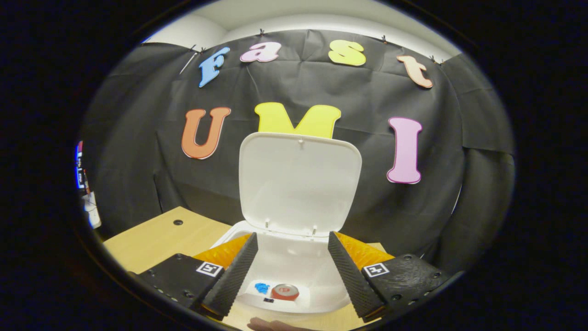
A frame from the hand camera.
Question: Depth comparison between the upright lid at x=299, y=181 and the point at x=208, y=202: which is farther?
Answer: The point at x=208, y=202

Question: Is distance camera to the point at x=387, y=215 smaller than 800 mm?
Answer: Yes

Question: Tell me how far into the scene the point at x=212, y=217 sits, measured from the camera.
Answer: 654 mm

Question: How far from the camera would you say the point at x=339, y=248 is?
Answer: 109 mm

Question: What is the depth value of the point at x=339, y=187?
Answer: 223 mm

Question: Along the viewing direction, how far away is the point at x=293, y=203?
Answer: 244 mm

Question: Estimate how far from the lens the point at x=194, y=184 is.
Answer: 631 mm

